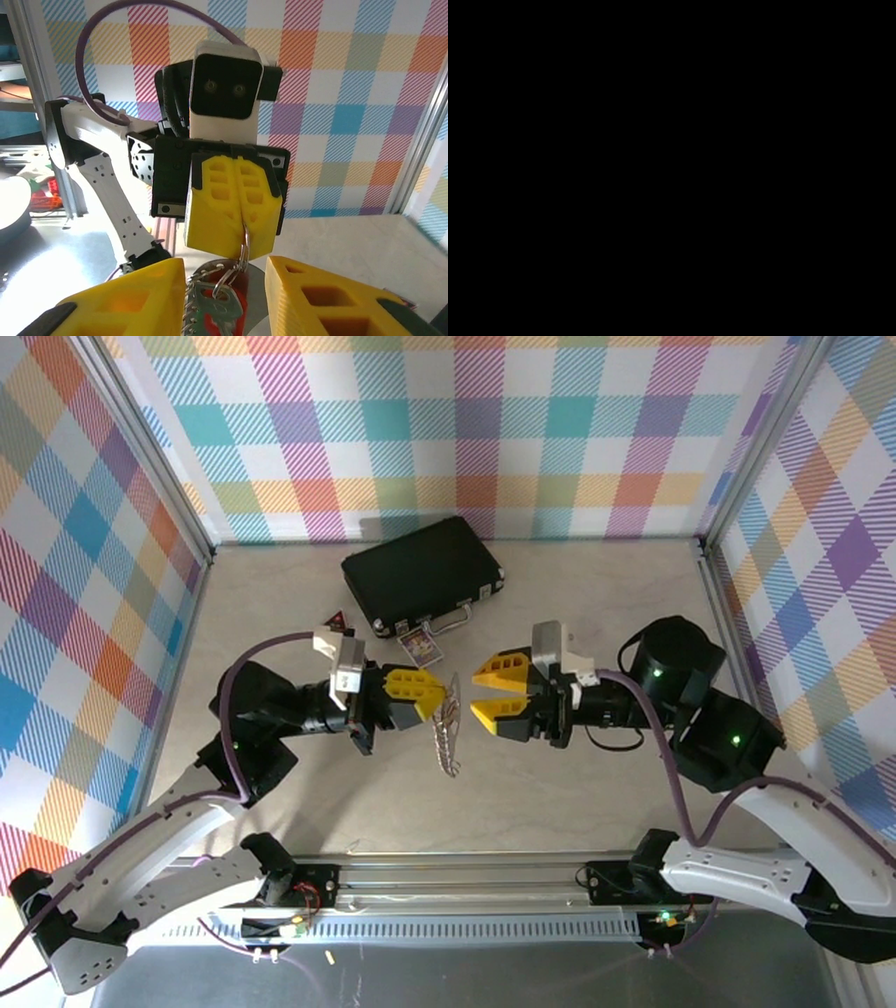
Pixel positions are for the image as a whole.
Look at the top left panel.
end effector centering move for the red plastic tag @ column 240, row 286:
right 0.7 centimetres / down 3.1 centimetres
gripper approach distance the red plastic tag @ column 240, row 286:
2.1 centimetres
